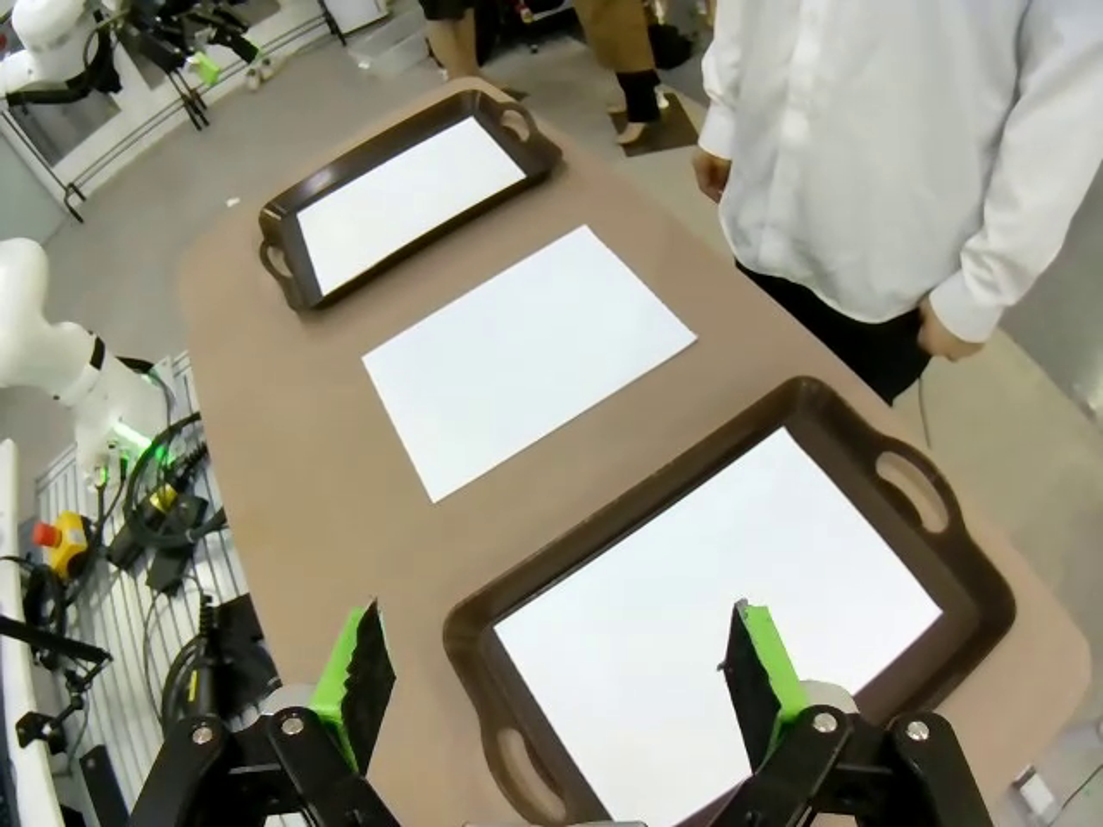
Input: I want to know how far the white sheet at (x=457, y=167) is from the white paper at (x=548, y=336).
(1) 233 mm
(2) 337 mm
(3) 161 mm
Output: 2
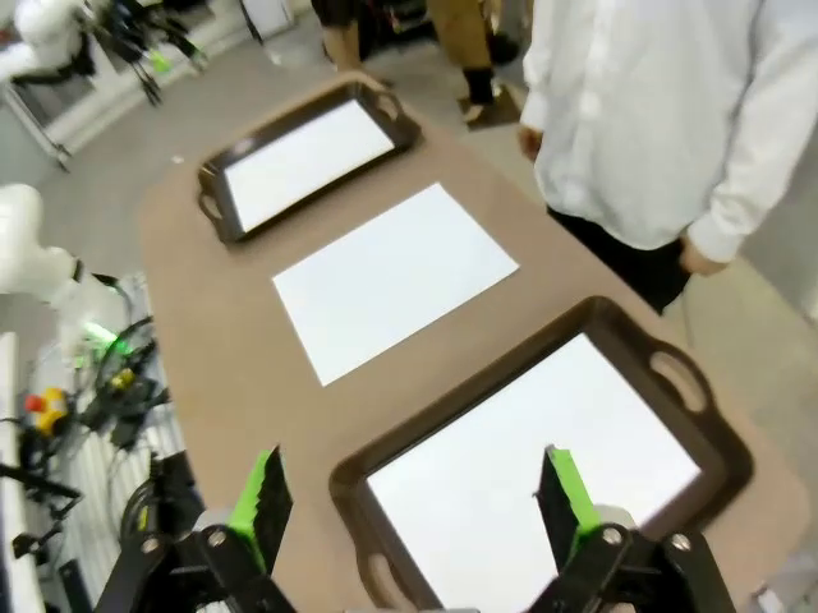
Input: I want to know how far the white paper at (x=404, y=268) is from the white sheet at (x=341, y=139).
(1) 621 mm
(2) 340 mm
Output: 2
